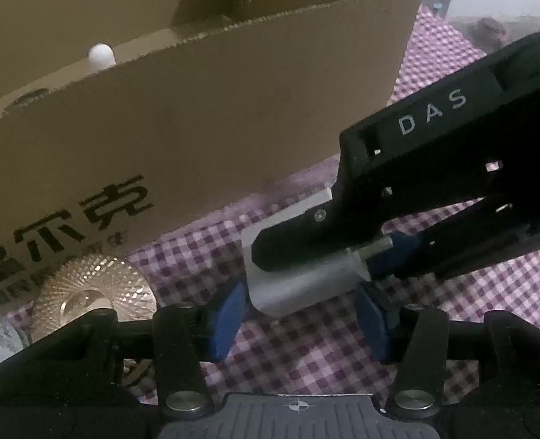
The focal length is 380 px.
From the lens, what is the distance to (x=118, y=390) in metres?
0.07

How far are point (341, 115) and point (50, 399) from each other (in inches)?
7.42

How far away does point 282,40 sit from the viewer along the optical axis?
0.14m

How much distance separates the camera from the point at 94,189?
148 mm

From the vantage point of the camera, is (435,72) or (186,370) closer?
(186,370)

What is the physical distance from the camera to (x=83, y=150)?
130mm

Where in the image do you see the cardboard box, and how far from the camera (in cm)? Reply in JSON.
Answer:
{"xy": [195, 127], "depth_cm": 15.4}

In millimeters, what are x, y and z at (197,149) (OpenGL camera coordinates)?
(-32, 30, -165)

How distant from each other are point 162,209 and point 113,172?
0.04m

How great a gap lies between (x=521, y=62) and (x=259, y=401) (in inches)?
3.79

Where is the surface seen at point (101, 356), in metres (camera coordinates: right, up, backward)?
(-0.038, -0.031, -0.077)

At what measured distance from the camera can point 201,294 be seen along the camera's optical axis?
0.606 feet

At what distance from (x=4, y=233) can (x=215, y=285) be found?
0.10 metres

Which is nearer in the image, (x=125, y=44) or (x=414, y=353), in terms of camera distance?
(x=414, y=353)

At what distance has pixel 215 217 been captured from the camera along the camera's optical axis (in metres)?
0.21

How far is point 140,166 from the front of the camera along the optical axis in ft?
0.50

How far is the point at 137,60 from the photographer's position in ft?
0.38

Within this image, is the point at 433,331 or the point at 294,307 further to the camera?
the point at 294,307
